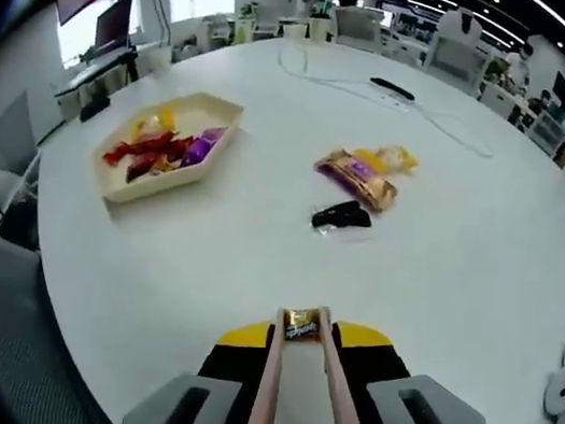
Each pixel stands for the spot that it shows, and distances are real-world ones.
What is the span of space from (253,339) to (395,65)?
94.9 centimetres

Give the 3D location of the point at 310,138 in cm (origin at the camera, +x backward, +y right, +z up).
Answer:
(-27.6, 3.4, 9.3)

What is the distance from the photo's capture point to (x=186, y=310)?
146mm

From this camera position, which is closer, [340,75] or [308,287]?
[308,287]

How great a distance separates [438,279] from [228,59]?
2.386 ft

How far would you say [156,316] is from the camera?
14.0 centimetres

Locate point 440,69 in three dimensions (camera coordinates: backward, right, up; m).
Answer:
(-1.104, 1.104, 1.057)

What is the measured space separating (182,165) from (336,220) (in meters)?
0.163

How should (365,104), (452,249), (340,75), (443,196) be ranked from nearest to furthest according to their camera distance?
(452,249) → (443,196) → (365,104) → (340,75)

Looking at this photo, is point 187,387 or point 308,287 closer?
point 187,387

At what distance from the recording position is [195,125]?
11.43 inches

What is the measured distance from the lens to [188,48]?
10.910 ft

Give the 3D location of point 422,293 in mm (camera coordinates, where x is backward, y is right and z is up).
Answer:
(-151, 112, -66)

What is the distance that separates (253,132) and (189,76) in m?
0.367

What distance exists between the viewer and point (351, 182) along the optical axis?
0.209 meters

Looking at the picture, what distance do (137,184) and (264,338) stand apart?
0.186 meters

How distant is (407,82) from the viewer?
1.659 feet

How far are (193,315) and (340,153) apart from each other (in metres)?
0.207

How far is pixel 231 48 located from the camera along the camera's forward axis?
693 mm

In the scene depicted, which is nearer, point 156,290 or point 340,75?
point 156,290

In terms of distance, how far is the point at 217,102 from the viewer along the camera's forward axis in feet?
0.944

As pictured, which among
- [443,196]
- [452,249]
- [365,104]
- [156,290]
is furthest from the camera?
[365,104]

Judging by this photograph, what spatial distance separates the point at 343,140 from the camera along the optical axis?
0.905 ft
